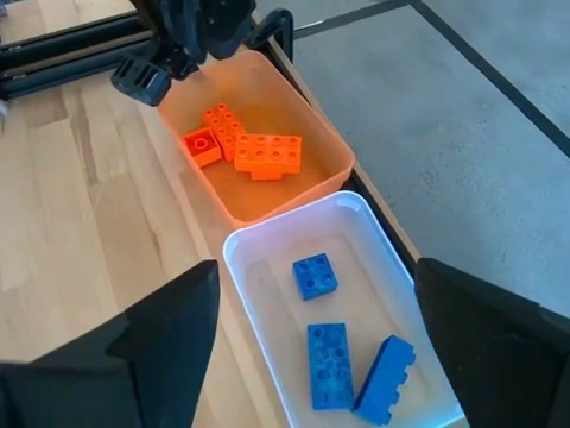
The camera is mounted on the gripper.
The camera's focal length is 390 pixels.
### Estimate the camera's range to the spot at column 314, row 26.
1.75m

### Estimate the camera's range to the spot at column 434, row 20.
1.78m

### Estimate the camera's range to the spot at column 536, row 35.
1.74m

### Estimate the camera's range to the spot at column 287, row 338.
0.34m

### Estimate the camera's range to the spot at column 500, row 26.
1.76m

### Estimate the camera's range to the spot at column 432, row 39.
1.71m

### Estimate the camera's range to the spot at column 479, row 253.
1.24m

